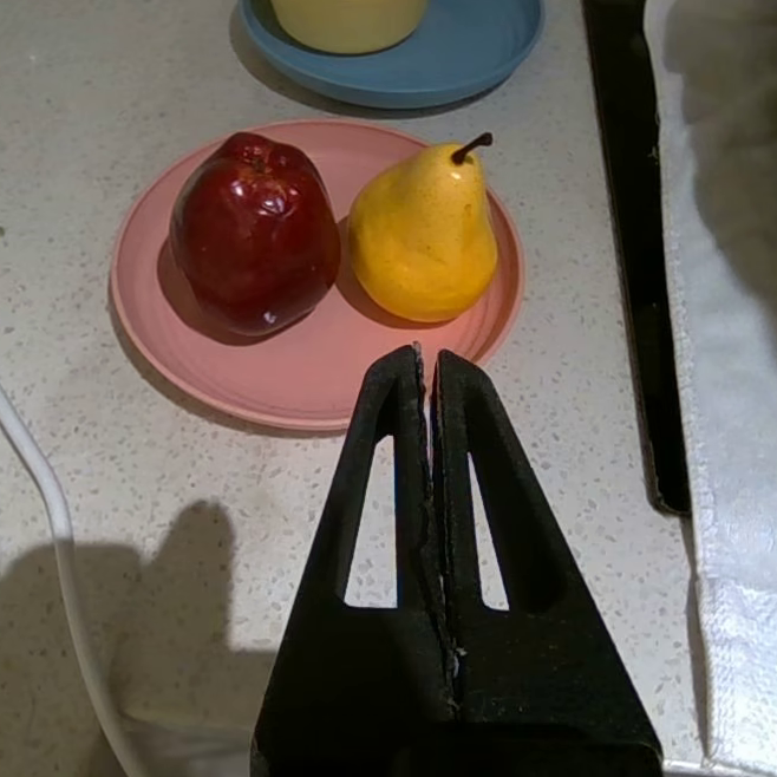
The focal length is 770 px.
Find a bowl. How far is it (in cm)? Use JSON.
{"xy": [344, 13], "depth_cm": 46.5}
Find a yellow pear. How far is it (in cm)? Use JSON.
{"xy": [417, 232], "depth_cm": 33.4}
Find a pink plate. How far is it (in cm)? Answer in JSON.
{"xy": [280, 382], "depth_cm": 36.1}
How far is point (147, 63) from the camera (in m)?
0.492
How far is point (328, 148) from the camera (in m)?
0.439
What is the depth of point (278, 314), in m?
0.342
